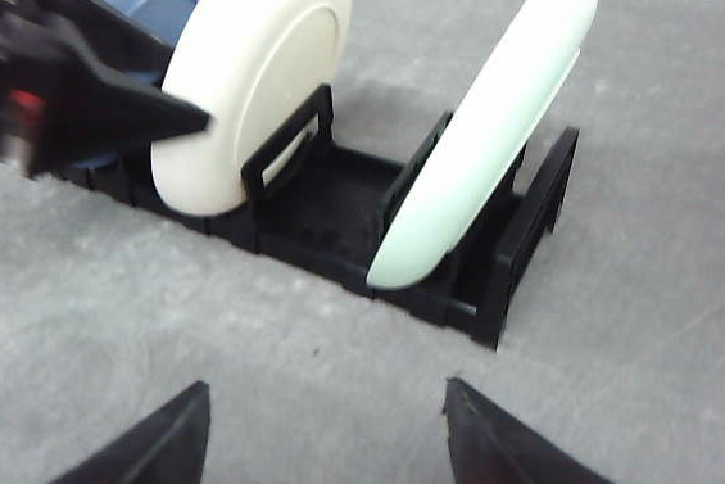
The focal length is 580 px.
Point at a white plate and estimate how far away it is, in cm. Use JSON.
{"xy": [524, 75], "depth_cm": 22.6}
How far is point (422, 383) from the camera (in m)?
0.33
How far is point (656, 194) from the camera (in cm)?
40.6
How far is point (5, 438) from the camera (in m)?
0.34
